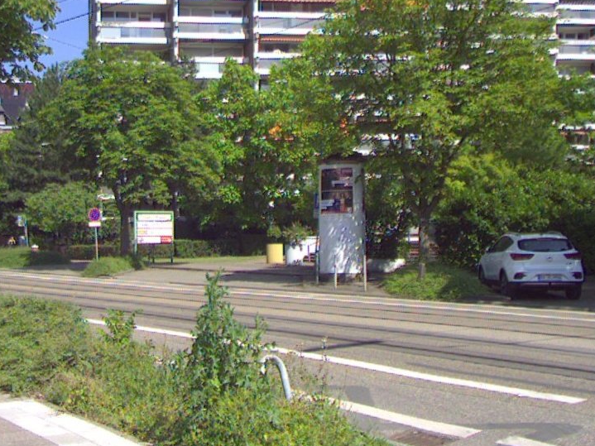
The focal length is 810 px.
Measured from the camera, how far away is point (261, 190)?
48.9 meters

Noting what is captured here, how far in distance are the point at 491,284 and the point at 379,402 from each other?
1678 centimetres

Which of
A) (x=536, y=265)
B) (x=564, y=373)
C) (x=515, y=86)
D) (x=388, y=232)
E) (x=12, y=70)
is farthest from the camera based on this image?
(x=388, y=232)

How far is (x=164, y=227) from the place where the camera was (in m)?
50.9

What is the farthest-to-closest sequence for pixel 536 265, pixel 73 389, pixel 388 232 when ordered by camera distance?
1. pixel 388 232
2. pixel 536 265
3. pixel 73 389

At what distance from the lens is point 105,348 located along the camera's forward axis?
8.33m

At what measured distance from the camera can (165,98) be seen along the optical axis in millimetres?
38002

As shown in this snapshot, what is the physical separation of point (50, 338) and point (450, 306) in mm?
10320

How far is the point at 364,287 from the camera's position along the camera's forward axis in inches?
945

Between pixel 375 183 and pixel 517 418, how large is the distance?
82.9ft

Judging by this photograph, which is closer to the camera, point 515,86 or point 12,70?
point 12,70

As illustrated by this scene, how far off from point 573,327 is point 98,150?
26.5 m

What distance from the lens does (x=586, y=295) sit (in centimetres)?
2077

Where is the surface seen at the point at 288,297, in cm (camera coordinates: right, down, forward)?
(-28, 172, 1979)

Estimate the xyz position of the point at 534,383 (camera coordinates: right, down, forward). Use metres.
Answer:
(2.43, 1.63, 9.14)

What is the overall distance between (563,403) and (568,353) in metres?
2.77

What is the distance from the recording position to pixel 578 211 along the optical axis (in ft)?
91.1

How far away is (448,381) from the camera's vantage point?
9.36 m

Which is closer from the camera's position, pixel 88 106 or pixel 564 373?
pixel 564 373

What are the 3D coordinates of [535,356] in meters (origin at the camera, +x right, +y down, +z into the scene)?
(2.90, 1.61, 10.86)

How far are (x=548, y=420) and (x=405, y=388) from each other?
5.75 feet

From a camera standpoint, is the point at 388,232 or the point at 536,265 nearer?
the point at 536,265

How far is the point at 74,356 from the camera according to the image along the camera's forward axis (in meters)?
8.32
